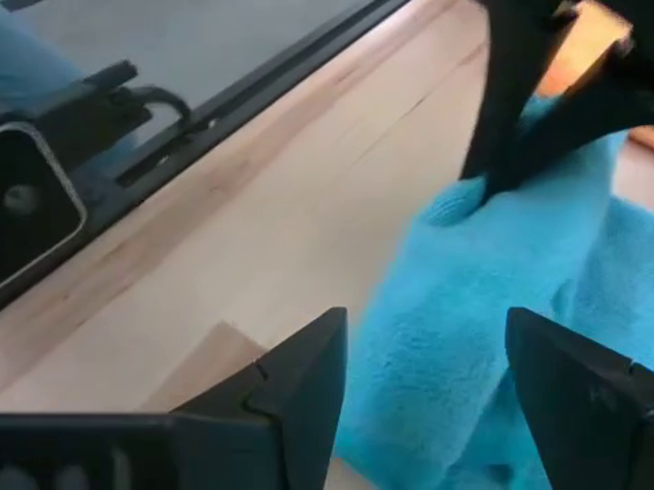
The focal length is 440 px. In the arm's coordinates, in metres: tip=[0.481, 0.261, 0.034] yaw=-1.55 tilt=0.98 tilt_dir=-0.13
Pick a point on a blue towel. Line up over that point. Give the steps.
Blue towel: at (453, 354)
Where the gripper would land: (406, 353)
Gap right in the image ≈ 0.013 m
Gap up in the image ≈ 0.000 m
Image right, in the arm's axes = (cos(yaw), sin(yaw)) = (cos(-1.55), sin(-1.55)) = (0.021, -1.000)
Image up, in the arm's axes = (-sin(yaw), cos(yaw)) = (1.000, 0.021)
Move = gap right × image right + gap up × image up = 0.013 × (0.021, -1.000) + 0.000 × (1.000, 0.021) = (0.000, -0.013) m
Goal = tip + move = (0.481, 0.261) + (0.000, -0.013) = (0.481, 0.248) m
Length of the move = √(0.000² + (-0.013)²) = 0.013 m
Lined up before moving (within 0.02 m)? 0.013 < 0.02, so yes
